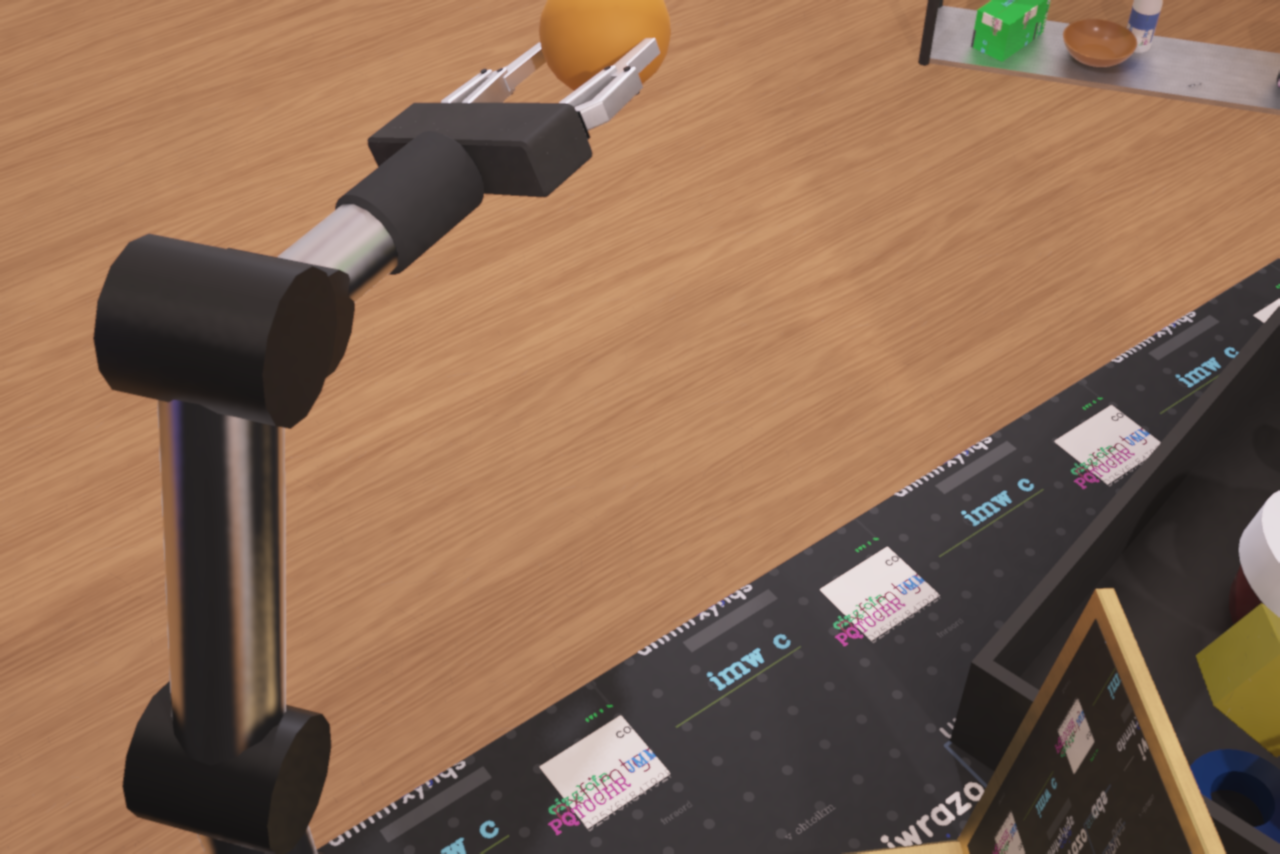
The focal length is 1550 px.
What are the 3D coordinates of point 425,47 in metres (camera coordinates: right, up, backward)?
(-0.387, 0.685, -2.799)

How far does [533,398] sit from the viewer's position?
86.62 inches

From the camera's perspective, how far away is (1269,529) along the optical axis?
0.81 m

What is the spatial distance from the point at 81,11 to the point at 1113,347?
6.387 ft

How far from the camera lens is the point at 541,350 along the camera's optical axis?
2.27m

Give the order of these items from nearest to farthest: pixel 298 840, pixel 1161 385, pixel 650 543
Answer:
pixel 298 840 < pixel 1161 385 < pixel 650 543

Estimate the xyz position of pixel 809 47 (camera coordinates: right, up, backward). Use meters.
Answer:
(0.306, 0.686, -2.801)

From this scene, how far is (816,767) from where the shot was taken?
2.711 feet

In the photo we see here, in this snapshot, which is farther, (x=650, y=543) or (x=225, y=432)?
(x=650, y=543)

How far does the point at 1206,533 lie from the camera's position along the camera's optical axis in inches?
36.66

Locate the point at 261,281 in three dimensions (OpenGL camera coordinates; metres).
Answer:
(-0.126, 0.049, -0.518)

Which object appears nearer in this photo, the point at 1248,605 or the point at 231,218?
the point at 1248,605

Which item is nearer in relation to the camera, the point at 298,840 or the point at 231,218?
the point at 298,840

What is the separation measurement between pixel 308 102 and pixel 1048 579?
83.70 inches

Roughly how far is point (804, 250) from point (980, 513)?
151.1 cm

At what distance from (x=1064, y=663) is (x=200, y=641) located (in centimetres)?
35.8

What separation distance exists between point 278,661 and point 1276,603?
1.668ft

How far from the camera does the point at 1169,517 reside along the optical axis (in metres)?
0.94

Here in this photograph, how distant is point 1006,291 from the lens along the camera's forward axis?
235.6 centimetres

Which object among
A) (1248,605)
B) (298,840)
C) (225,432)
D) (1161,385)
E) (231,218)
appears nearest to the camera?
(225,432)

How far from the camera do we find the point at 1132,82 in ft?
8.89

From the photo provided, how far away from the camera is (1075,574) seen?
2.754 feet

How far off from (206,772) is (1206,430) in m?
0.62
